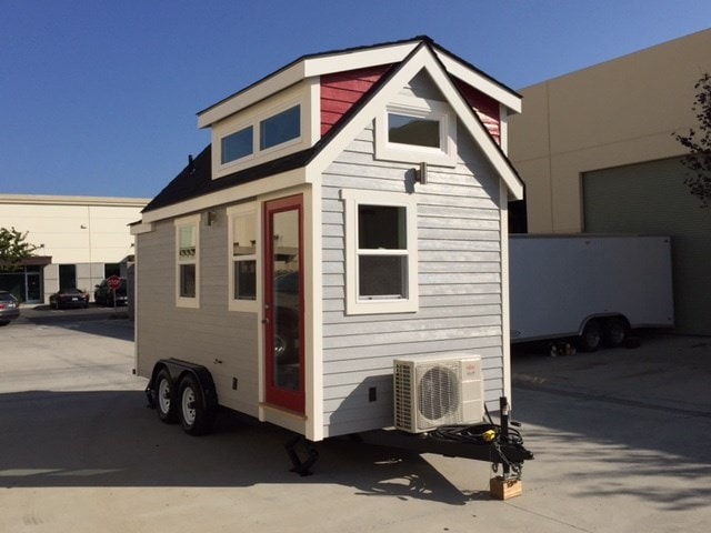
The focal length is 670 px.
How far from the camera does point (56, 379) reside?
13.0 m

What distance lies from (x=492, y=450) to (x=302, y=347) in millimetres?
1855

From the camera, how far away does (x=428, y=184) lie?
6.61m

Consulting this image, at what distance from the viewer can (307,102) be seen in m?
6.21

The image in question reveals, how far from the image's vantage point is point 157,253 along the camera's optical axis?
9492 mm

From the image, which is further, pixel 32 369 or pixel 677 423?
pixel 32 369

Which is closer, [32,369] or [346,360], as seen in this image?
[346,360]

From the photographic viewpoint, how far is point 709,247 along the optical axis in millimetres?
16719

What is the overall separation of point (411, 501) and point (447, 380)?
1135 millimetres

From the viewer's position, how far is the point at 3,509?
5.59 meters

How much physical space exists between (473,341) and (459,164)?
1818mm

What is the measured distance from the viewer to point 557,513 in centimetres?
522

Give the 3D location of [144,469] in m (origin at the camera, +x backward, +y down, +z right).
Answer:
(-6.65, 2.01, -2.09)

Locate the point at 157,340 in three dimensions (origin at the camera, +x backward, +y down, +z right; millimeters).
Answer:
(-9430, 1040, -2791)

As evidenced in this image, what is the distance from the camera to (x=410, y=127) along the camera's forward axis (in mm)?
6621

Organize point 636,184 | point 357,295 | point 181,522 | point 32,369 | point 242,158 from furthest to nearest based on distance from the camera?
point 636,184
point 32,369
point 242,158
point 357,295
point 181,522

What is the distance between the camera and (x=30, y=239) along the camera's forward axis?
41.0 m

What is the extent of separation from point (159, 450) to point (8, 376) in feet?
25.4

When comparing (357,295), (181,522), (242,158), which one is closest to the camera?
(181,522)

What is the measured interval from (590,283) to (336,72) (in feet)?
33.5

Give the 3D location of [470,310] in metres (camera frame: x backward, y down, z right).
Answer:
(-6.88, 0.45, 1.18)

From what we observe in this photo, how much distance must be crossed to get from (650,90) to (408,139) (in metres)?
13.4

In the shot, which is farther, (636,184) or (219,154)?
(636,184)
